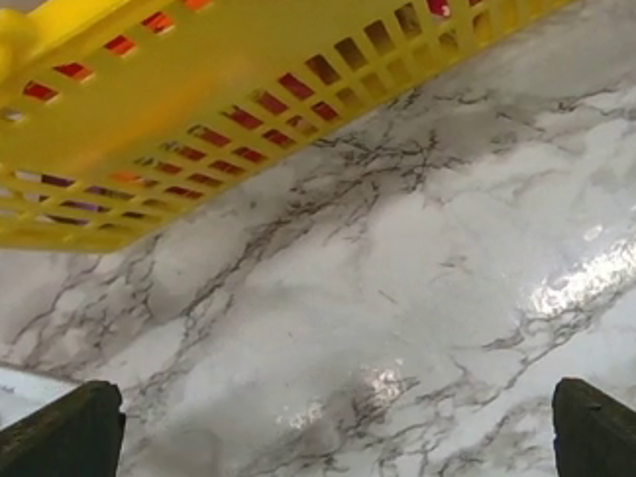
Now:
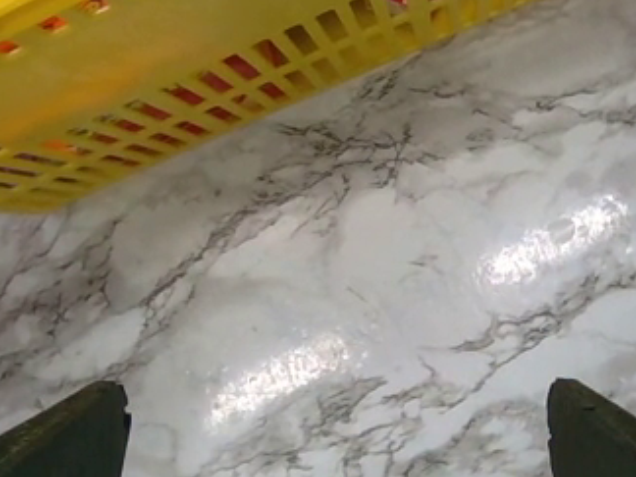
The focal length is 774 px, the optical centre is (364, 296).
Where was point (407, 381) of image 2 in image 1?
[439, 381]
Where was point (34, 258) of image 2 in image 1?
[81, 274]
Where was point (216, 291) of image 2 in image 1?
[253, 299]
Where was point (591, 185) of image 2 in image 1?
[616, 181]
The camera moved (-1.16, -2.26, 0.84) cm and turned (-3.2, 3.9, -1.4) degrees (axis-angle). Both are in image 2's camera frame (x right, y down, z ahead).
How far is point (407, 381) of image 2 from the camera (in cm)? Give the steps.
Same point in image 1: (439, 381)
Lens distortion: small
Without the rotation = (439, 381) rotated by (3.2, -3.9, 1.4) degrees = (384, 338)
Disparity in y = 338 − 381 = -43 px
Pixels from centre = 338 − 296 = 42 px
Depth = (focal length × move down − pixels from centre × move ahead) ÷ disparity = (774 × (-2.26) − 42 × 0.84) ÷ (-43) = (-1749.24 − 35.28) ÷ (-43) = -1784.52 ÷ (-43) = 41.5 cm
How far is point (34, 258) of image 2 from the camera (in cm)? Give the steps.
Same point in image 1: (81, 274)
Lens distortion: small
Without the rotation = (81, 274) rotated by (3.2, -3.9, 1.4) degrees = (20, 222)
Disparity in y = 222 − 258 = -36 px
Pixels from centre = 222 − 296 = -74 px
Depth = (focal length × move down − pixels from centre × move ahead) ÷ disparity = (774 × (-2.26) − (-74) × 0.84) ÷ (-36) = (-1749.24 − (-62.16)) ÷ (-36) = -1687.08 ÷ (-36) = 46.9 cm
